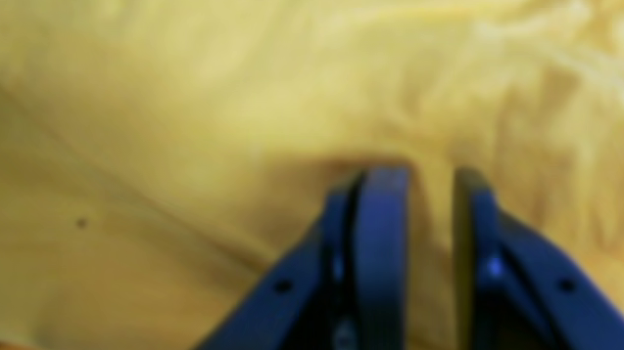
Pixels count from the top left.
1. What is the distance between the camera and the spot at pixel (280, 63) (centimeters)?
12.4 cm
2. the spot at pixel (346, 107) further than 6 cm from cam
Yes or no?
Yes
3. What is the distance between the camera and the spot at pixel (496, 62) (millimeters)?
113 mm
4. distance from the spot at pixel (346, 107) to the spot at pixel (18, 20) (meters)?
0.070 m
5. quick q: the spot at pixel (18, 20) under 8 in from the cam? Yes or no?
Yes
